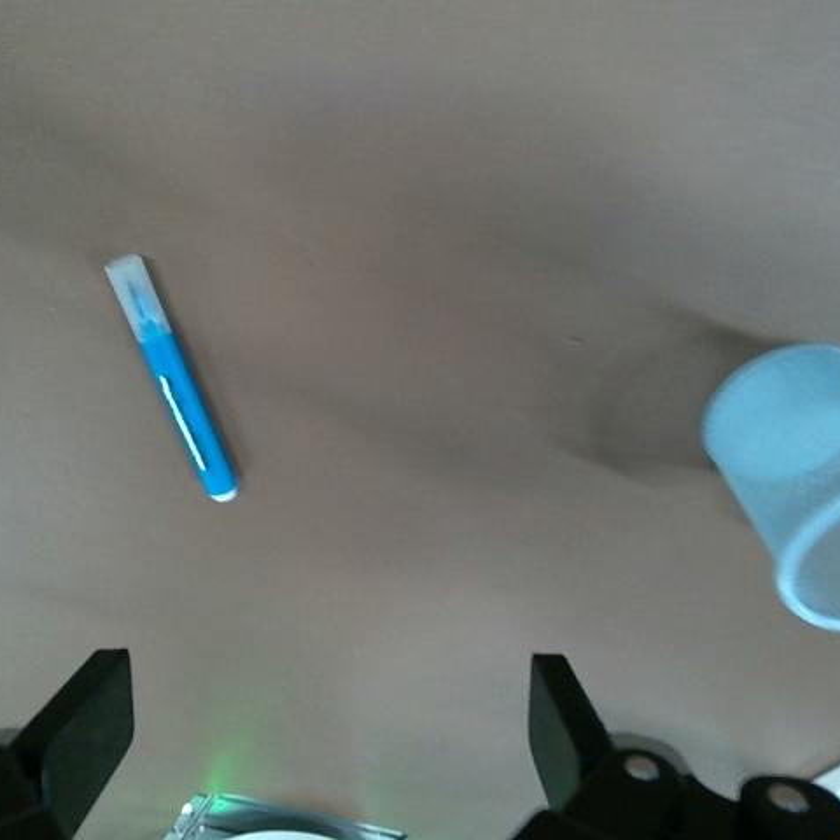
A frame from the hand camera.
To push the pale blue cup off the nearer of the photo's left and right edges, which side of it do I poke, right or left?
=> Left.
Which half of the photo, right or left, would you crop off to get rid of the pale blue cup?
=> Right.
